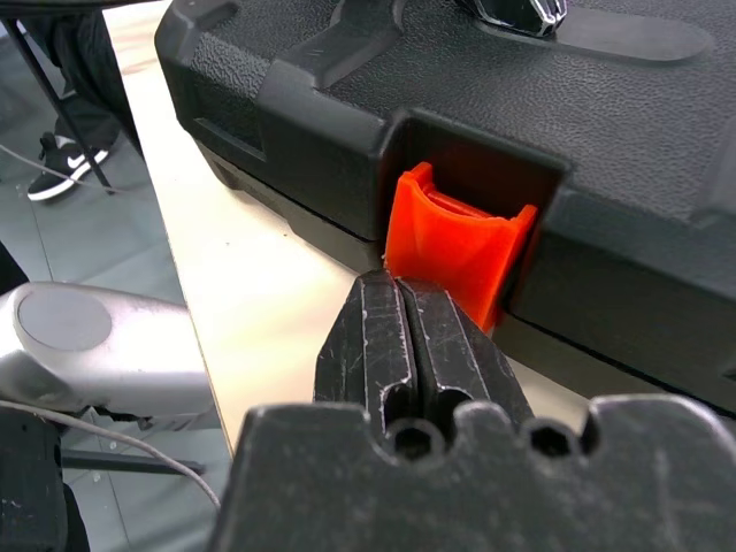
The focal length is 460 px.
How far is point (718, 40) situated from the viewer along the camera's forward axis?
0.101 metres

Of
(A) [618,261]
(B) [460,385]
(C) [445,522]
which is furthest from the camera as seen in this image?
(A) [618,261]

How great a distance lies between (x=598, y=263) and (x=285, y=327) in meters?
0.089

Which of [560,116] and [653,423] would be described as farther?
[560,116]

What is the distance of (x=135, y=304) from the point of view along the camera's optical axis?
0.326 m

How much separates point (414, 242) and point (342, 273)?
2.22 inches

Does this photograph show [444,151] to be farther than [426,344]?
Yes

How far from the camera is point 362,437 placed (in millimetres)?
48

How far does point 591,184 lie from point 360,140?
0.160 feet

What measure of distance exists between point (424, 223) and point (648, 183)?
4.1cm

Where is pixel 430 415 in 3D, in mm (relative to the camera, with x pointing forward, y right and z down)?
(63, 10, 20)

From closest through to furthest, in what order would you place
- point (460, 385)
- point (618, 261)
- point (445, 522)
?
point (445, 522) → point (460, 385) → point (618, 261)

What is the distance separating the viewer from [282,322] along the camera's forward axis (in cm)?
14.0

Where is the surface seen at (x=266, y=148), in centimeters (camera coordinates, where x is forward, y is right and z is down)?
(13.0, -2.7, -3.5)

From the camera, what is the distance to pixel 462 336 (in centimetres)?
7.3

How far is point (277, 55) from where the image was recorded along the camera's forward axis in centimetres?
11.8

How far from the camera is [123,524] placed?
80.6 centimetres

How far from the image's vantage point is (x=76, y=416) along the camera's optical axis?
11.13 inches

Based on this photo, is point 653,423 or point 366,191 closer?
point 653,423

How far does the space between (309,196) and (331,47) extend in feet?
0.124

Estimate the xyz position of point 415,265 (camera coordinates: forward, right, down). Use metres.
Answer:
(0.103, 0.012, -0.001)

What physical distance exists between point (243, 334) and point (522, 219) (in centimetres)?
9.1

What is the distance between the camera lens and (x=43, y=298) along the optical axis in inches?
11.07
